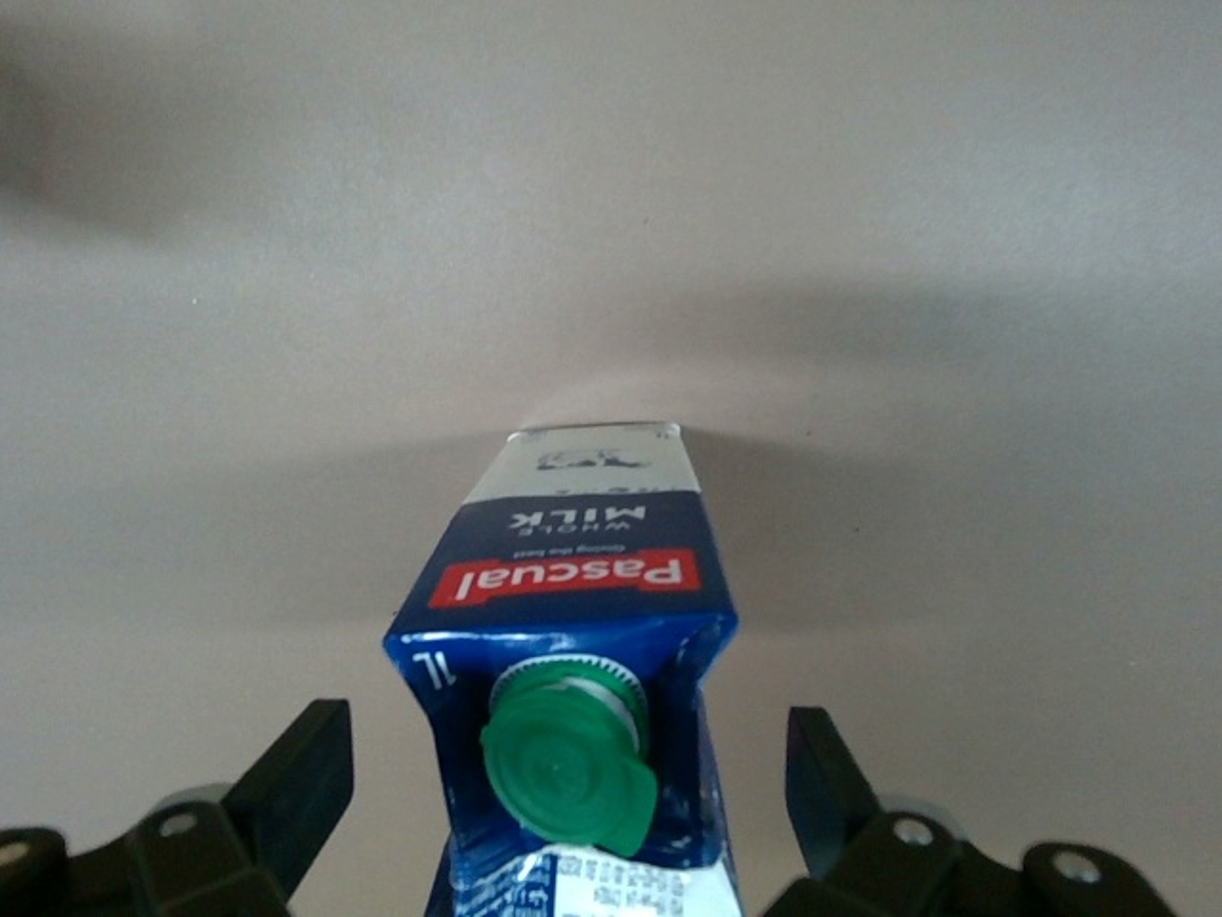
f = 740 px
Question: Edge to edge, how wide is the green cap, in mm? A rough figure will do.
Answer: 31 mm

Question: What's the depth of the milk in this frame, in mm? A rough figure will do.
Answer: 143 mm

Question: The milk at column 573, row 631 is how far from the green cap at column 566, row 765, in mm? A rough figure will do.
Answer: 24 mm

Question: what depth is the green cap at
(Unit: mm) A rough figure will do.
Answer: 134 mm

